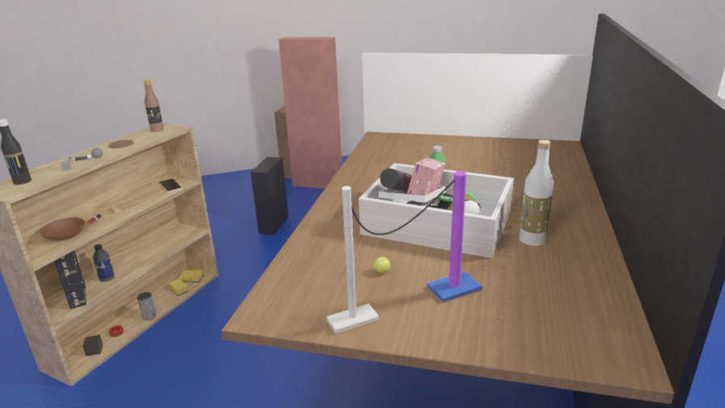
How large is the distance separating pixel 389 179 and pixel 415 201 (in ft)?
0.333

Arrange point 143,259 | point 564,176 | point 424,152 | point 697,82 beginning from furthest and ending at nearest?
point 143,259 > point 424,152 > point 564,176 > point 697,82

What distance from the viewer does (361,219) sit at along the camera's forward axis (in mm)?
1600

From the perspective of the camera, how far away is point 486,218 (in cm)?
143.3

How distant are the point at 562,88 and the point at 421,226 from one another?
1.121 metres

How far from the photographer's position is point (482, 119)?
237.0 centimetres

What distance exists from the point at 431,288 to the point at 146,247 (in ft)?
5.677

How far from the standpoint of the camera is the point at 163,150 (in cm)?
261.0

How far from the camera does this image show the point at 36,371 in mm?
2229

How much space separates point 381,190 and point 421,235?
7.96 inches

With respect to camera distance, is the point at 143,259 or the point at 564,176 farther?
the point at 143,259

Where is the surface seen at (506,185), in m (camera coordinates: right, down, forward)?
(0.438, -0.055, 1.620)

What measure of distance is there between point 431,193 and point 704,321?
80.9 centimetres

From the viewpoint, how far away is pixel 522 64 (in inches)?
87.81

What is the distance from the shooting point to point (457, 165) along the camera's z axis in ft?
6.890

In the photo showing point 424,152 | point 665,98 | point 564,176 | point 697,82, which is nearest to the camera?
point 697,82

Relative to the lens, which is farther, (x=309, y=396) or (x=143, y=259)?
(x=143, y=259)

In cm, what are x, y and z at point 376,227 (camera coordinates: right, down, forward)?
(4.2, 7.1, 158.9)

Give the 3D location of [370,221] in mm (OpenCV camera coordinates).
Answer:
(25, 52, 1588)

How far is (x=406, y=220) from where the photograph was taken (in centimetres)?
153.7

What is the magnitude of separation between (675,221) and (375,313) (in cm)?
66.5

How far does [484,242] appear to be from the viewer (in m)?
1.465

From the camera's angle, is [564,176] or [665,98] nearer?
[665,98]
